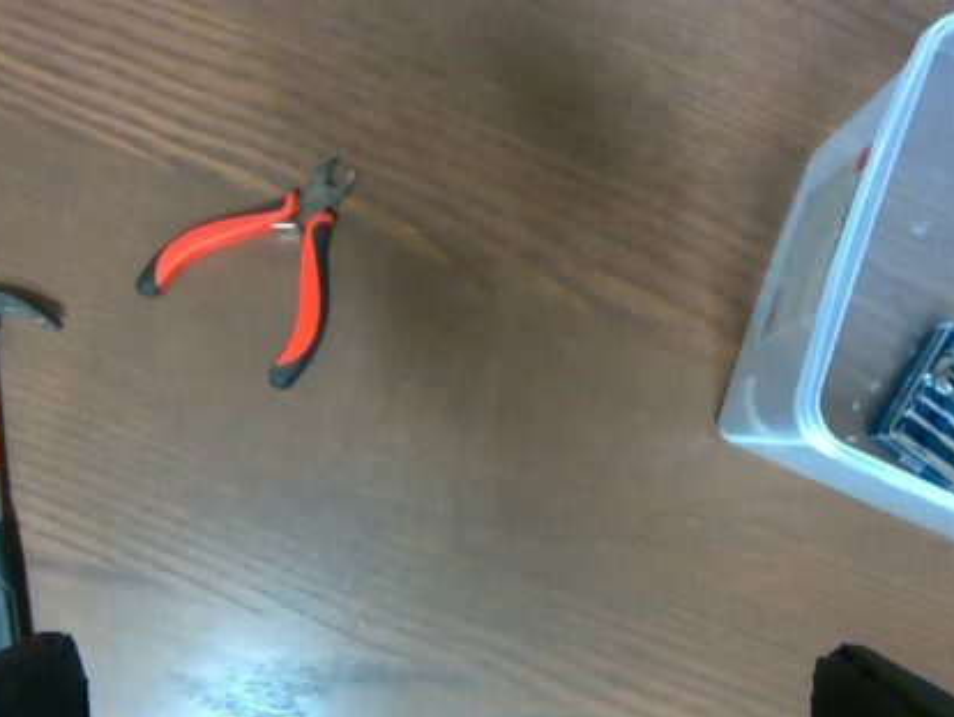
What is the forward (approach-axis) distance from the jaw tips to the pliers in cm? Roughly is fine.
29
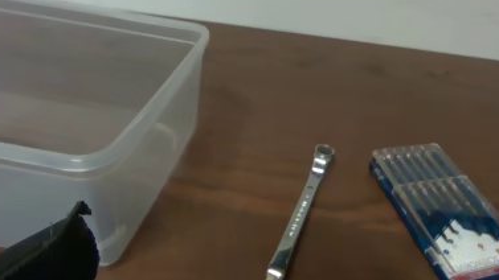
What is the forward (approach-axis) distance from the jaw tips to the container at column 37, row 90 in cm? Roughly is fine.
30
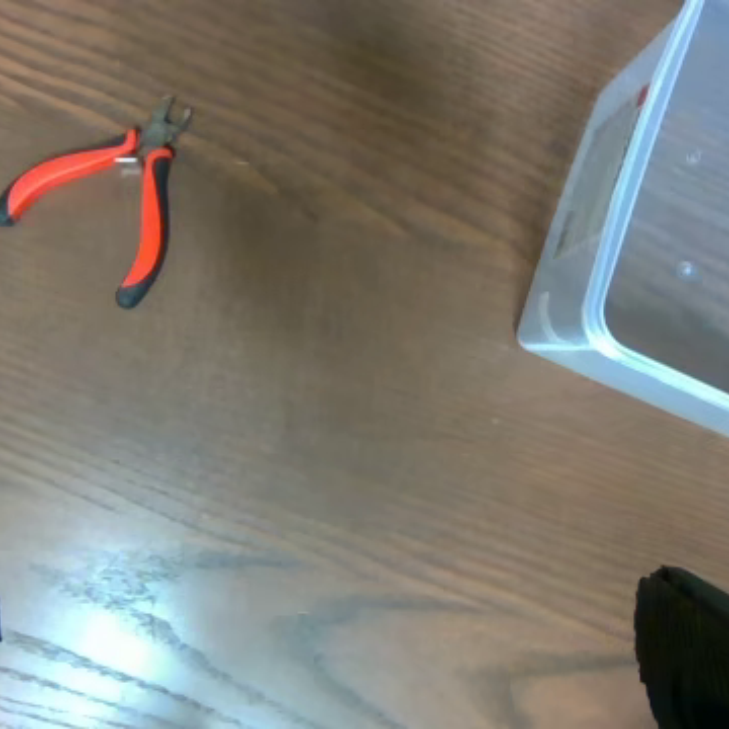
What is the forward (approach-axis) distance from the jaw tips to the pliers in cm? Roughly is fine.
28
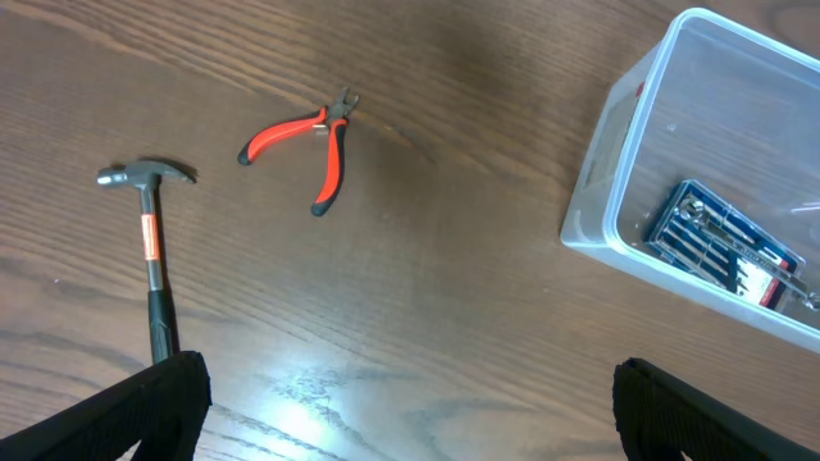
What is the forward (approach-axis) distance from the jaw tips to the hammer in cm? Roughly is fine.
24
